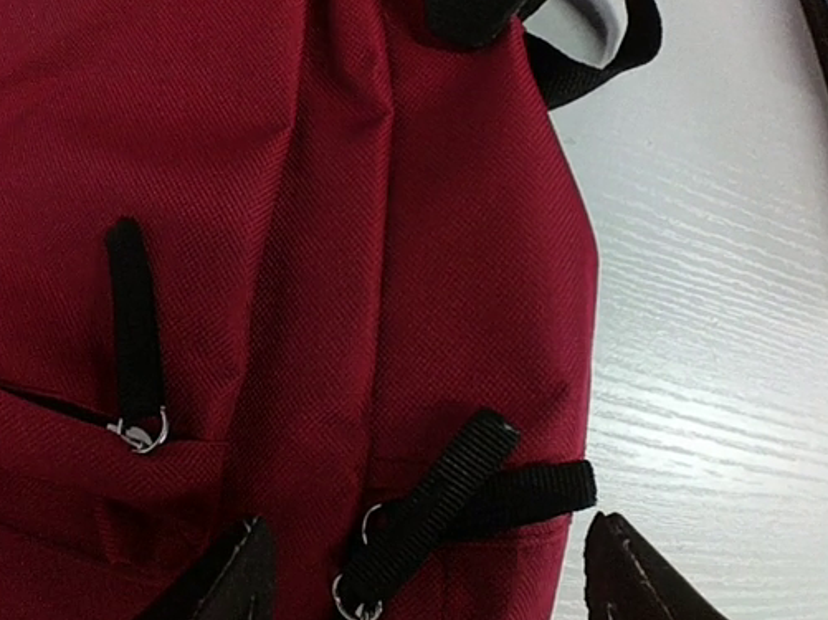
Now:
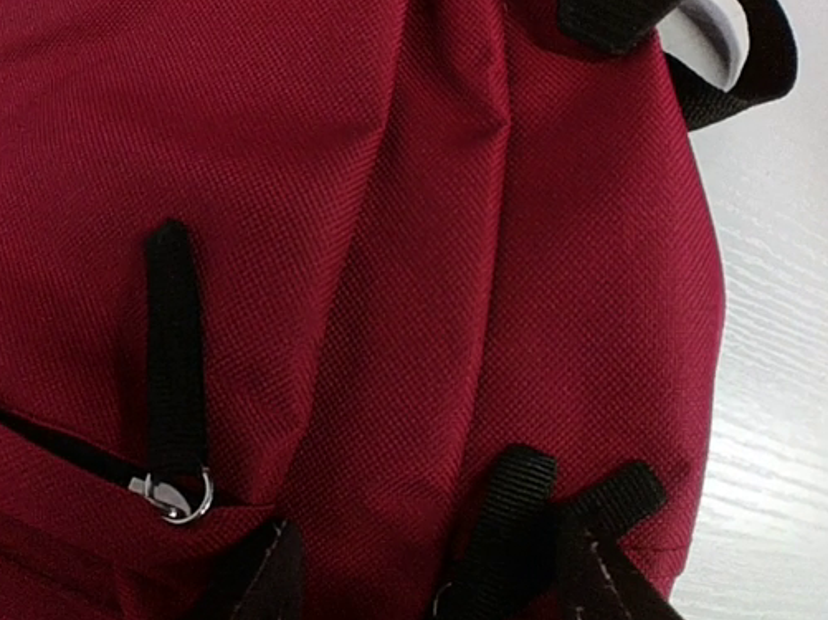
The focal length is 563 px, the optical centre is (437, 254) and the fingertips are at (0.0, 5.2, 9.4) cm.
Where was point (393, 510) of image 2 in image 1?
[316, 442]
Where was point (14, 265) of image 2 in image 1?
[1, 272]
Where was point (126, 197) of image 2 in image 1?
[89, 203]
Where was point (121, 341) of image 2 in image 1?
[94, 322]
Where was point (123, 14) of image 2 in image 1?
[75, 51]
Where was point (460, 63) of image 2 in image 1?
[349, 67]
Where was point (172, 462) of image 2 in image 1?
[138, 405]
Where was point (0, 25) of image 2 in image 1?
out of view
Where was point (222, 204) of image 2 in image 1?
[166, 201]
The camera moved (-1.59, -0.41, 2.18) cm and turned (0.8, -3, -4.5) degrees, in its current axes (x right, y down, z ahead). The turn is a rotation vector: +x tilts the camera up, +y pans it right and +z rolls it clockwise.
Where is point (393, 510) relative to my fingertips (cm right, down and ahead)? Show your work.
Match in image 1: (316, 442)
Lens distortion: too large to triangulate
Depth ~ 9.1 cm
Right of the camera ~ -0.8 cm
Down from the camera ~ 4.5 cm
Offset = (right, down, depth) - fingertips = (-0.8, 4.5, 9.1) - (0.0, 5.2, 9.4) = (-0.8, -0.7, -0.3) cm
Is that point where the fingertips would close? yes
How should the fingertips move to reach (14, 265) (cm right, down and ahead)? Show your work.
Match in image 1: (1, 272)
Lens distortion: too large to triangulate
Depth ~ 9.1 cm
Right of the camera ~ -8.5 cm
Down from the camera ~ 0.2 cm
Offset = (right, down, depth) - fingertips = (-8.5, 0.2, 9.1) - (0.0, 5.2, 9.4) = (-8.5, -5.0, -0.3) cm
Is that point where the fingertips would close? no
